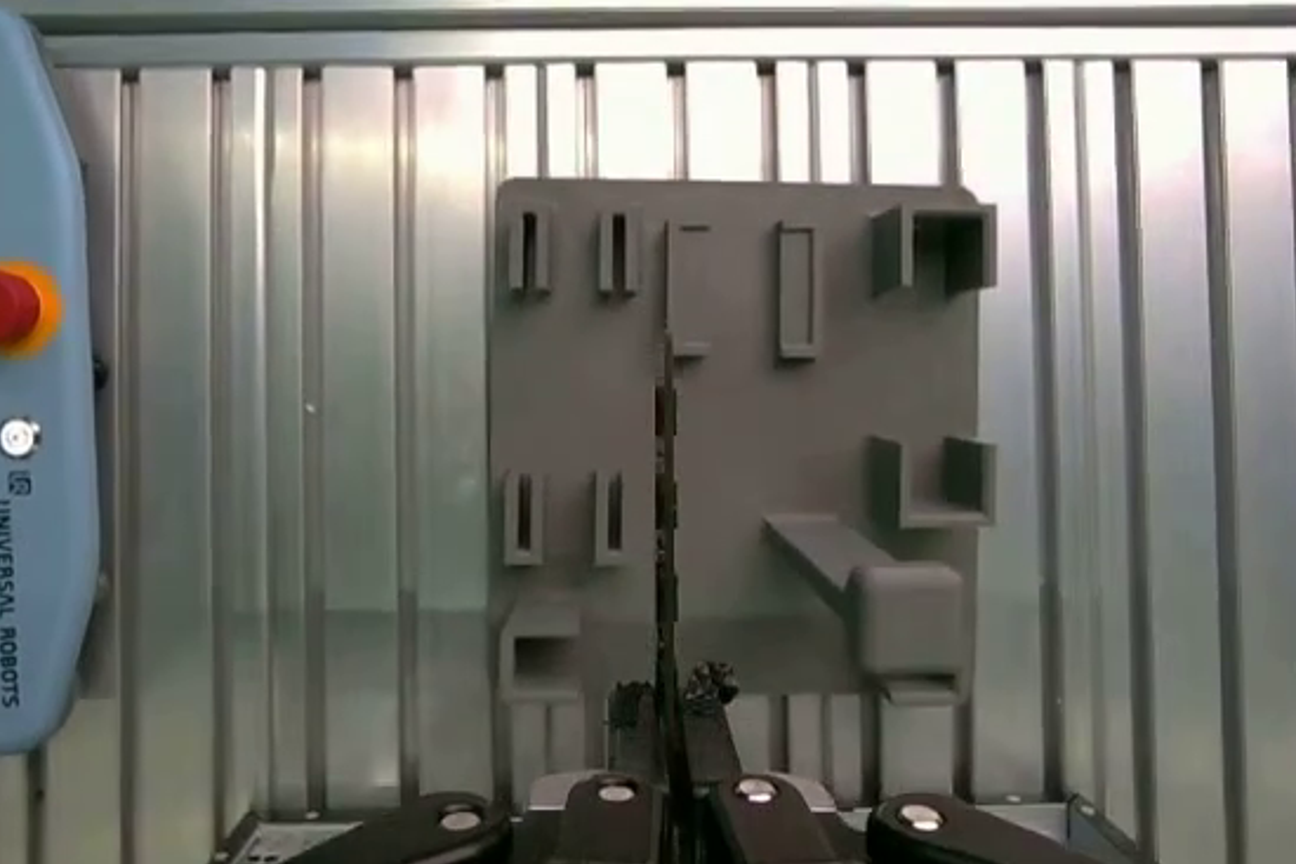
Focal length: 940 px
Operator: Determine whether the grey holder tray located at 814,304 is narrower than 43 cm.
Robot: yes
